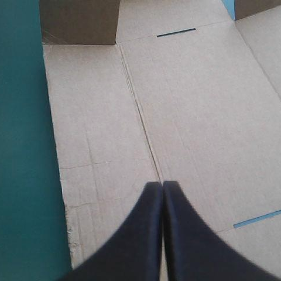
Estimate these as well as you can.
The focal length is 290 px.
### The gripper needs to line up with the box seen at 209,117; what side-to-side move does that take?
right 5.7 centimetres

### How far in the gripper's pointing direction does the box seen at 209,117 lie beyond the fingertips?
21.1 centimetres

